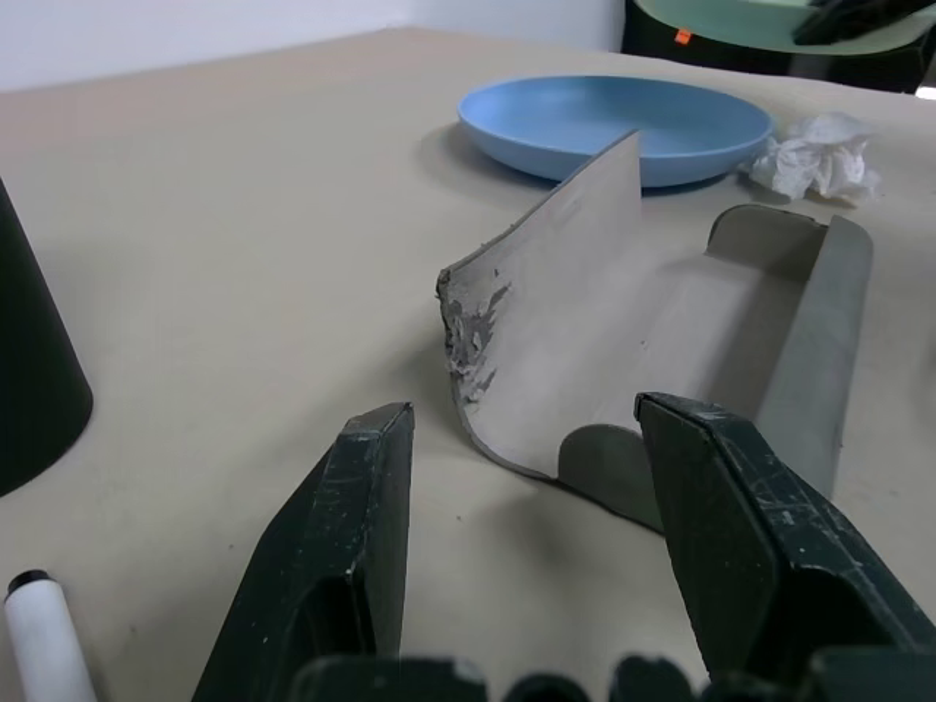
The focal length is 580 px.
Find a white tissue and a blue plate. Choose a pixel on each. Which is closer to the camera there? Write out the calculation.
White tissue: at (821, 154), depth ≈ 29.1 cm
Blue plate: at (541, 125), depth ≈ 38.7 cm
Comparison: 29.1 < 38.7
Answer: white tissue
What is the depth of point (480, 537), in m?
0.131
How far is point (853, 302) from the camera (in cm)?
16.3
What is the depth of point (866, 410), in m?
0.178
